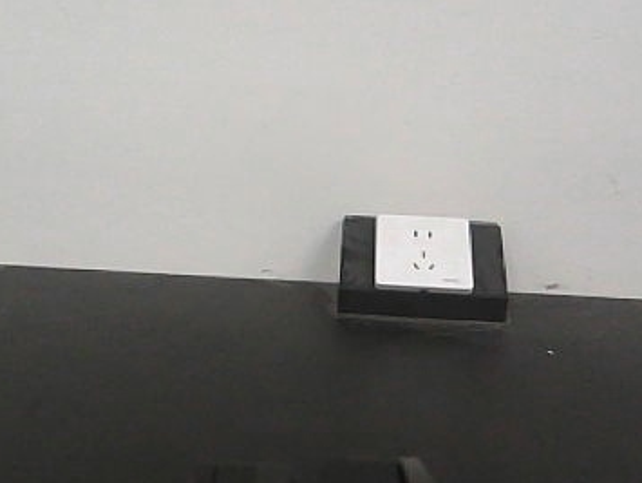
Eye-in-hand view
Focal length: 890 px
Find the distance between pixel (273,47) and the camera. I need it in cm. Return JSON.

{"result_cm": 81.0}

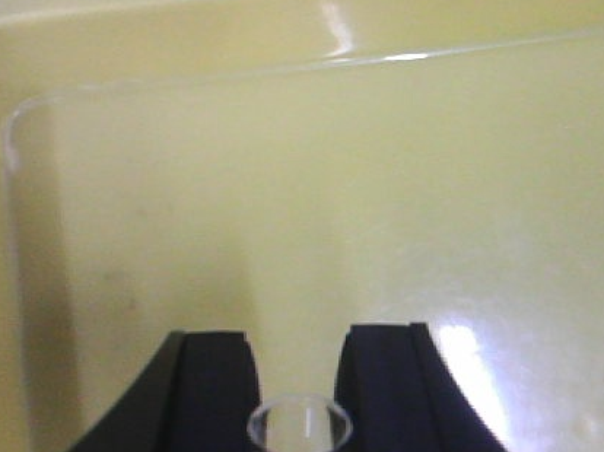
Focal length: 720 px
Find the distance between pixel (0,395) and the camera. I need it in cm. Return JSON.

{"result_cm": 17.9}

